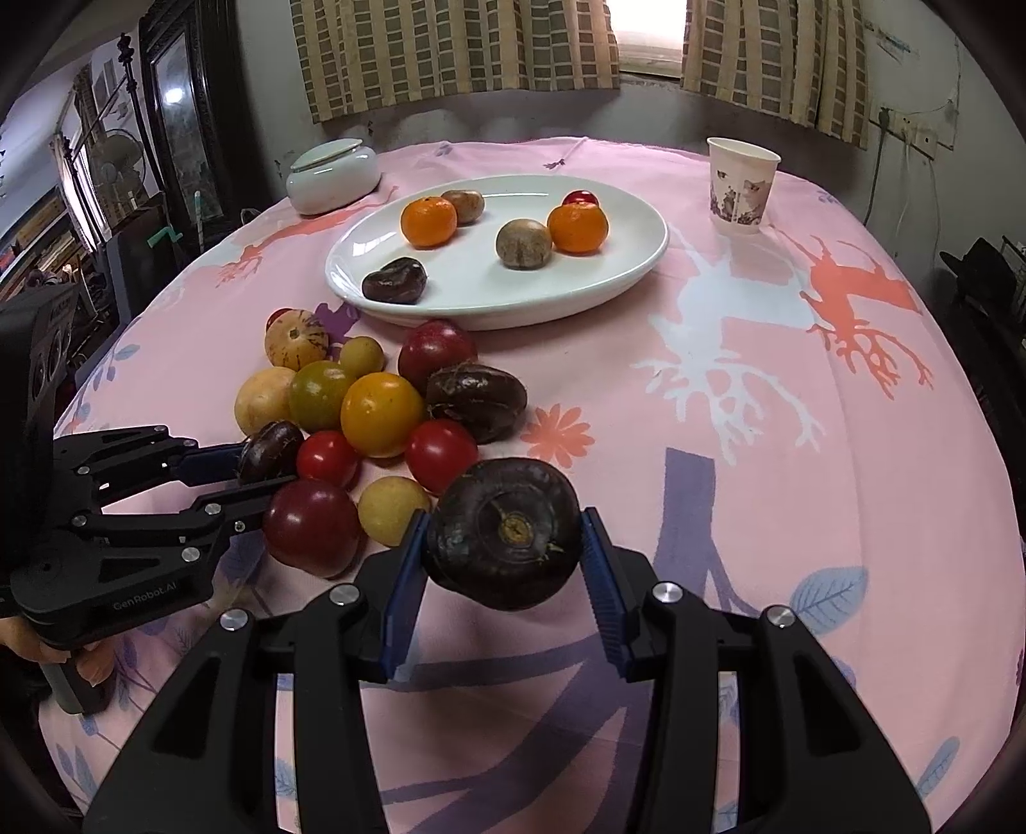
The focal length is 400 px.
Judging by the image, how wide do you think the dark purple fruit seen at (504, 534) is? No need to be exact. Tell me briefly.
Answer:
About 0.04 m, judging by the image.
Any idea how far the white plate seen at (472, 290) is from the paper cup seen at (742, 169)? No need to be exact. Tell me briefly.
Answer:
I'd say 0.26 m.
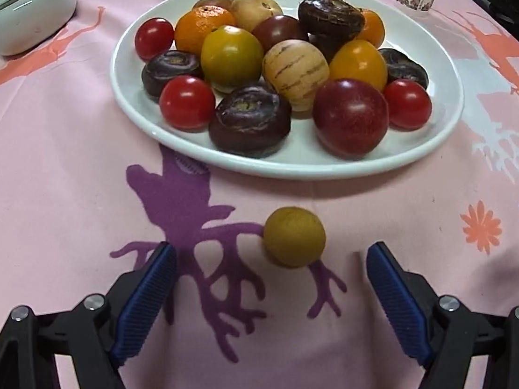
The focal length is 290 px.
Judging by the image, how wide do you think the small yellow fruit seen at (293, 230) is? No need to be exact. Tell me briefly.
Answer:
About 0.03 m, judging by the image.
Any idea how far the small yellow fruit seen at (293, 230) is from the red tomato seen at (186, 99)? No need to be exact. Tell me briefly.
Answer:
I'd say 0.09 m.
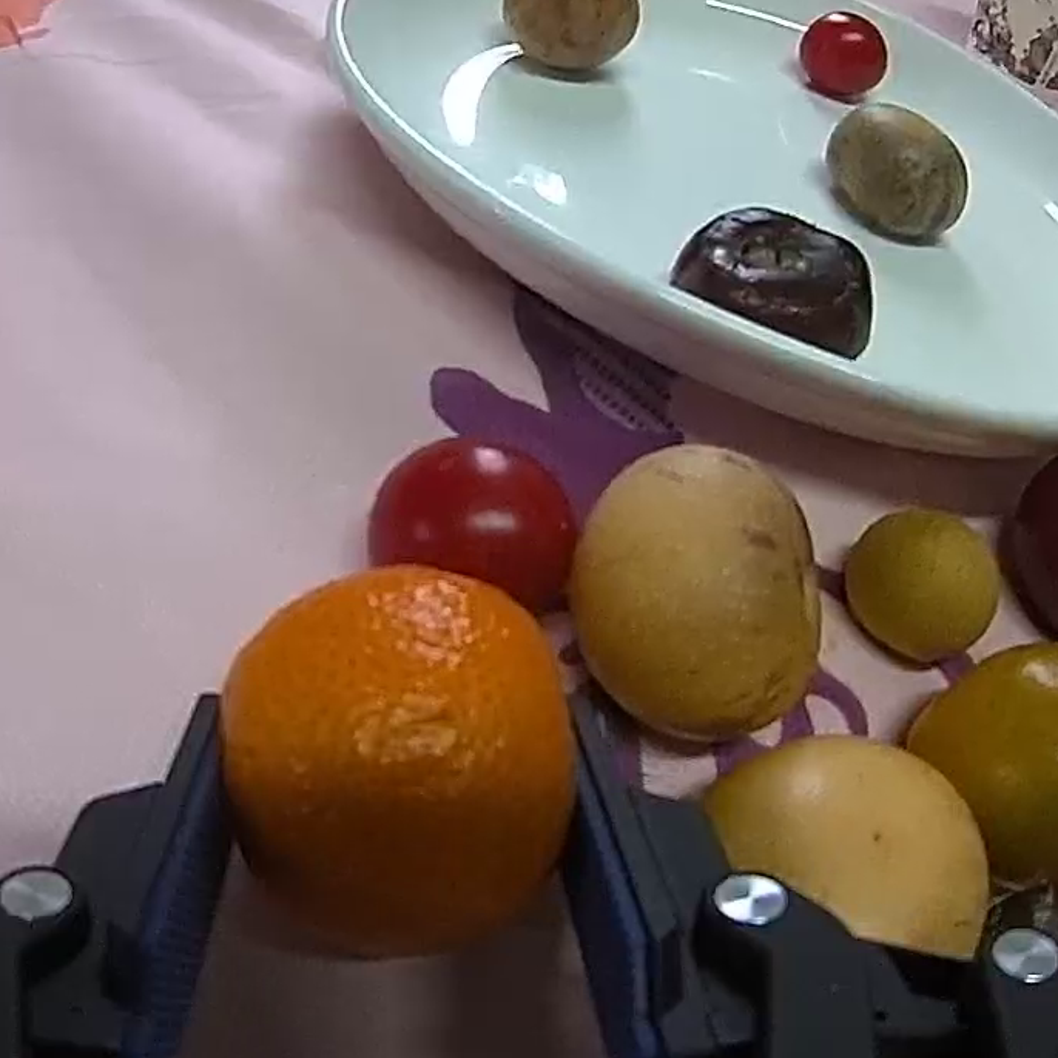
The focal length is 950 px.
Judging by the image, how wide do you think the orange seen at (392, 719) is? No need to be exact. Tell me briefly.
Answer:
About 0.04 m, judging by the image.
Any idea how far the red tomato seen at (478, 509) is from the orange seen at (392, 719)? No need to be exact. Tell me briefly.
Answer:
I'd say 0.05 m.
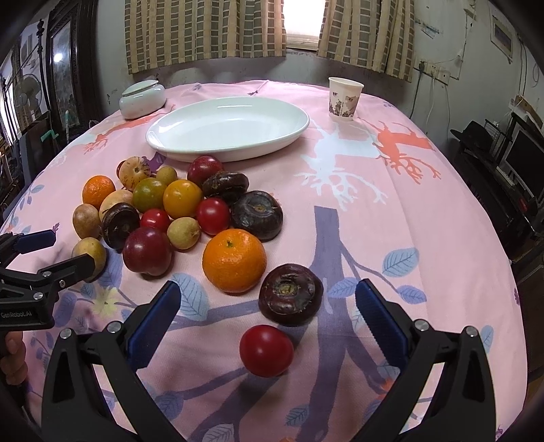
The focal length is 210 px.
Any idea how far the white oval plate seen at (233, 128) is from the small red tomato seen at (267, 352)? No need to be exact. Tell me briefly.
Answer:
I'd say 0.32 m.
